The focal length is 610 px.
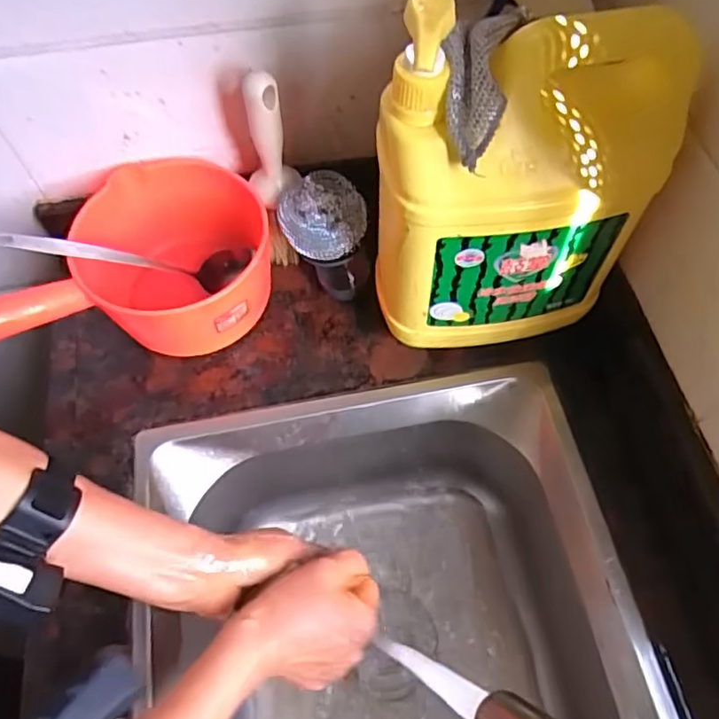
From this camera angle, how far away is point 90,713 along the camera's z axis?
344 millimetres

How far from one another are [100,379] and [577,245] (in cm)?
45.7

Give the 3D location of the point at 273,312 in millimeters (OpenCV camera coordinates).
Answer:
(-89, -49, 630)

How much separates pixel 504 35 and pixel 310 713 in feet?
2.060

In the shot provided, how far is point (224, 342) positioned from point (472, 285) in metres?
0.248

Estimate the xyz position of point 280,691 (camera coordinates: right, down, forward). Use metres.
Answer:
(-0.079, 0.333, 0.637)

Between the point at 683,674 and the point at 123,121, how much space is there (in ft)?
2.174

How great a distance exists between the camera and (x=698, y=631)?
1.578 feet

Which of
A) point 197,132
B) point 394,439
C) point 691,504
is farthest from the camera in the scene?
point 394,439

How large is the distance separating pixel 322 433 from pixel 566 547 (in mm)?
272

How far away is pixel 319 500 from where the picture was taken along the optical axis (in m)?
0.707

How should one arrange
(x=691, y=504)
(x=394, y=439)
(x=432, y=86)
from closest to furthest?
1. (x=432, y=86)
2. (x=691, y=504)
3. (x=394, y=439)

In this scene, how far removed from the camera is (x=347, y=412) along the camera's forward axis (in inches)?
22.93

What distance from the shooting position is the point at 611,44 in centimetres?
35.6

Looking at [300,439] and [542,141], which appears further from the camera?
[300,439]

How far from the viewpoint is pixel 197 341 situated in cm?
56.9

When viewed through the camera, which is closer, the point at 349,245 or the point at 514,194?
the point at 514,194

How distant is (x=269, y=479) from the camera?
2.219ft

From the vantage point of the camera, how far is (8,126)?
0.536 meters

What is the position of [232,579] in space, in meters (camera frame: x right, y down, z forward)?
(-0.096, 0.167, 0.477)

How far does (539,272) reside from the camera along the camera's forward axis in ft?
1.564

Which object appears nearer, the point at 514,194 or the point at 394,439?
the point at 514,194

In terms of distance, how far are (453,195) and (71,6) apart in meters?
0.319
